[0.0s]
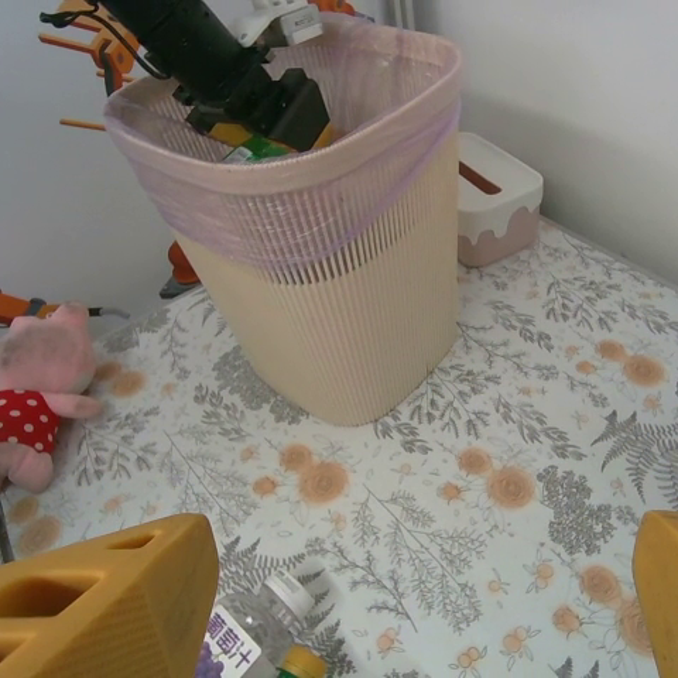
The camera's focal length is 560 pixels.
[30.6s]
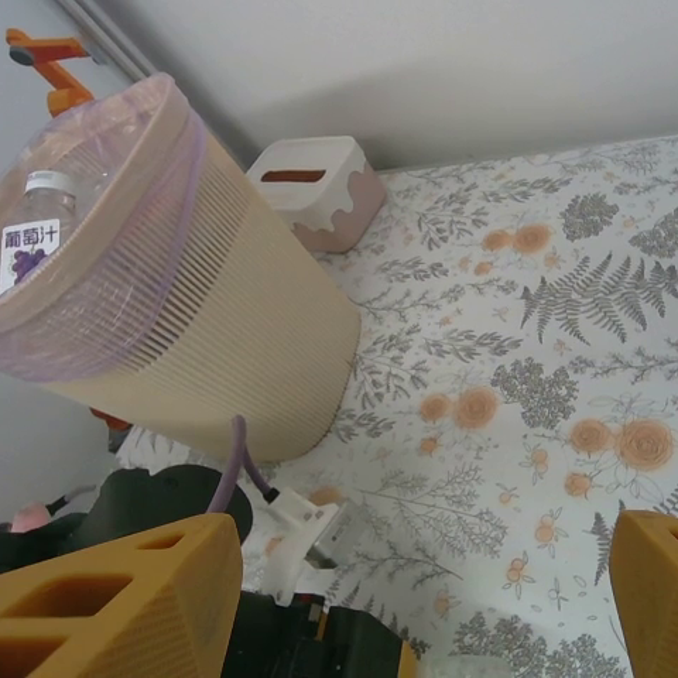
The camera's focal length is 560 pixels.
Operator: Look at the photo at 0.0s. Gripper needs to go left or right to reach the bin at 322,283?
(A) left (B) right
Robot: (A)
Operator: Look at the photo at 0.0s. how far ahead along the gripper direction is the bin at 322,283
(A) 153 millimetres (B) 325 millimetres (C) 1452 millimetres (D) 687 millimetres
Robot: (B)
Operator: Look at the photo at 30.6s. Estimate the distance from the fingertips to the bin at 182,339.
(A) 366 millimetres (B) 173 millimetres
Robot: (A)
